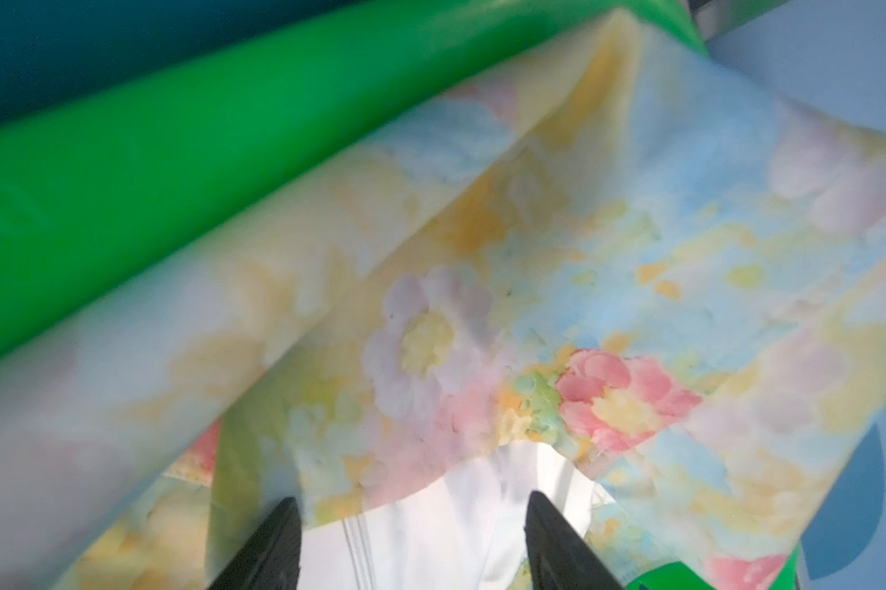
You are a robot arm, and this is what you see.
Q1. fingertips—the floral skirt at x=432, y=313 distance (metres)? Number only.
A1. 0.051

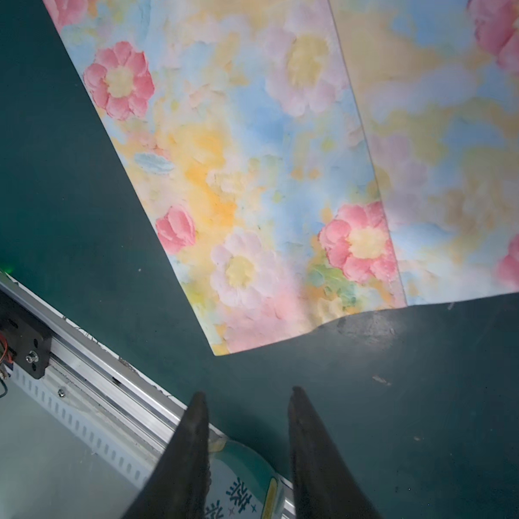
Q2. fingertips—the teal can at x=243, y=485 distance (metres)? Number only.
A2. 0.176

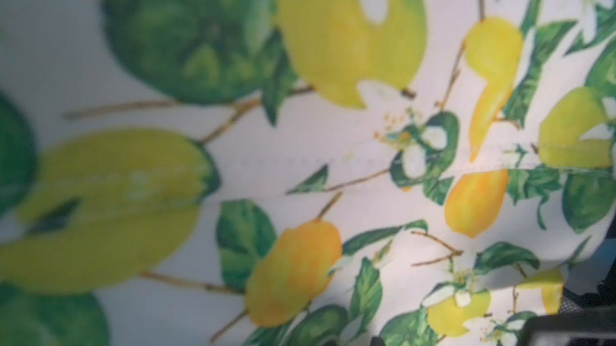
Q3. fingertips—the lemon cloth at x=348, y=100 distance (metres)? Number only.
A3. 0.068

